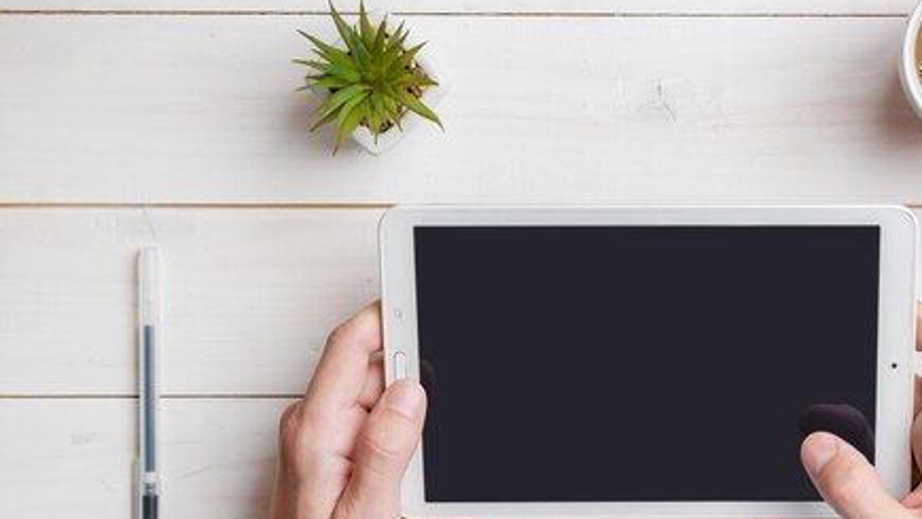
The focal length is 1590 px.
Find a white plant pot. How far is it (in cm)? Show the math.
Location: (405, 117)
Opposite edges: (369, 151), (439, 73)
Apparent span = sqrt((439 - 369)^2 + (151 - 73)^2) = 105 px
Actual span: about 5.1 cm
Depth = focal length * actual span / apparent span = 1590 * 5.1 / 105 = 77.2 cm
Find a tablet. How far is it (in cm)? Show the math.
Location: (647, 354)
Opposite edges: (384, 363), (910, 346)
Apparent span = sqrt((910 - 384)^2 + (363 - 346)^2) = 526 px
Actual span: about 24.9 cm
Depth = focal length * actual span / apparent span = 1590 * 24.9 / 526 = 75.3 cm
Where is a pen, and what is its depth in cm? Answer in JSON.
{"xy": [147, 397], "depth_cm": 79.2}
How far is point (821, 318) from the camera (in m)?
0.748
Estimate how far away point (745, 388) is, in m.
0.755
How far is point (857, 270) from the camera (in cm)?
74.3
